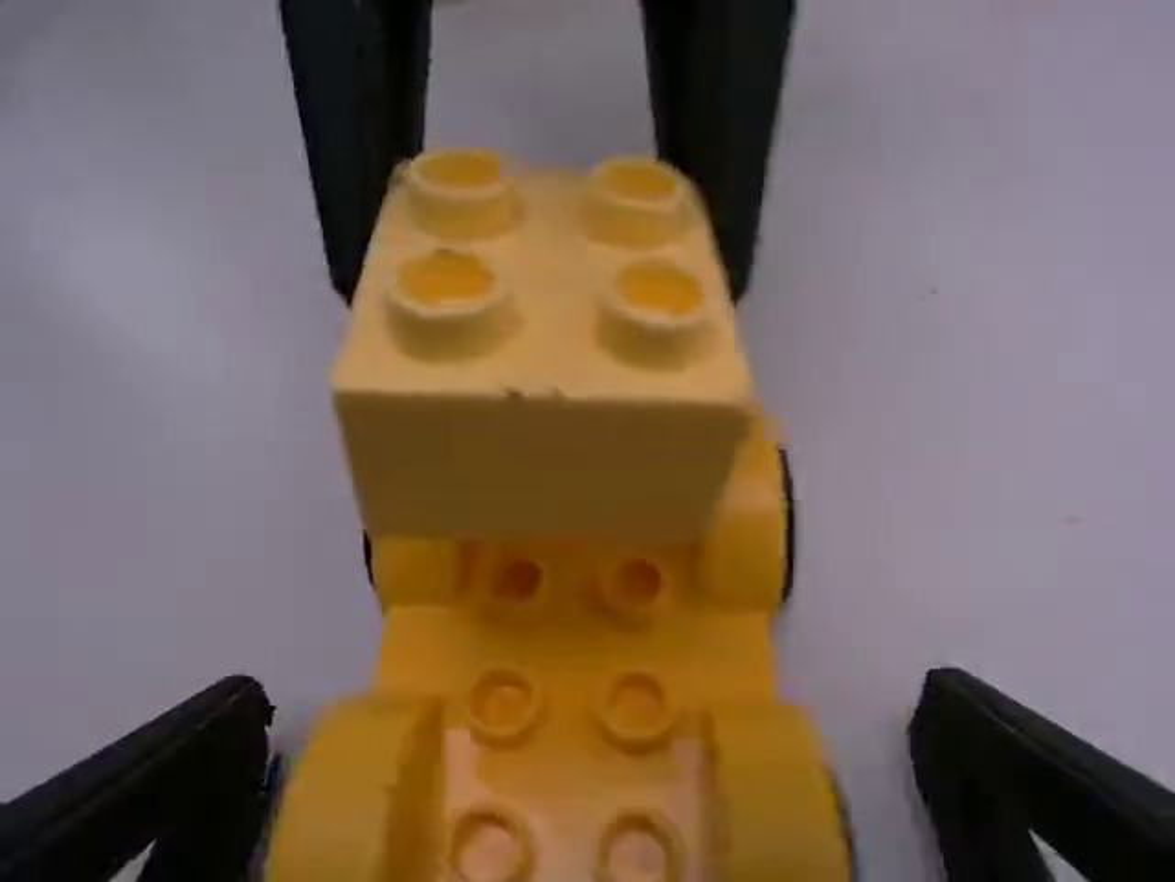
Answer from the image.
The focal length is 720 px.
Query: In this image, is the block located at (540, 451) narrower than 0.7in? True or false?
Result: false
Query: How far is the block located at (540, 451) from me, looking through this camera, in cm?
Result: approximately 5.8cm
